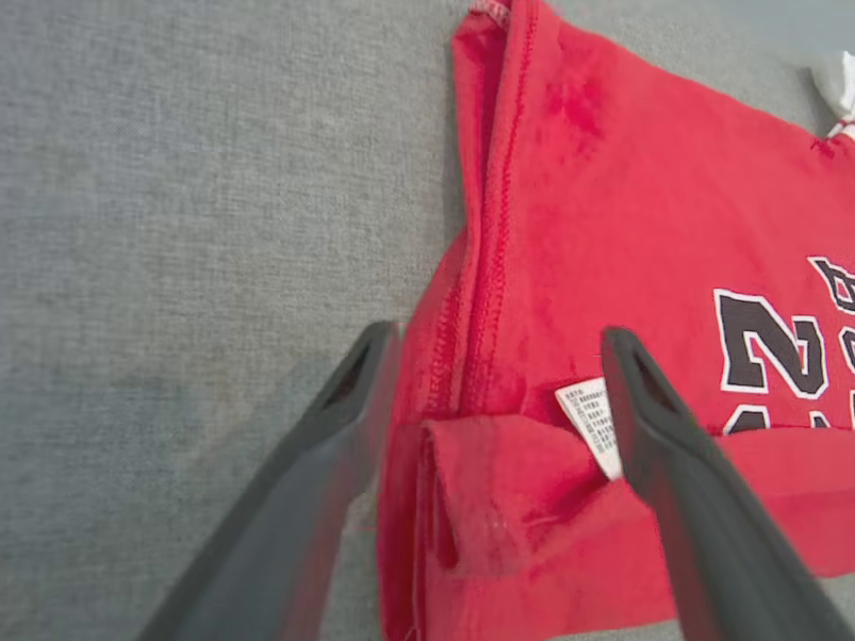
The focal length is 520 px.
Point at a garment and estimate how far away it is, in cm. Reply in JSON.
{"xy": [704, 228], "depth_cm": 21.9}
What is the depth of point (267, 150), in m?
0.140
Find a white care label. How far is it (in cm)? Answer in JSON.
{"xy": [581, 398], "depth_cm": 15.8}
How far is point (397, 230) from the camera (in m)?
0.154
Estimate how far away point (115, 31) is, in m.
0.126
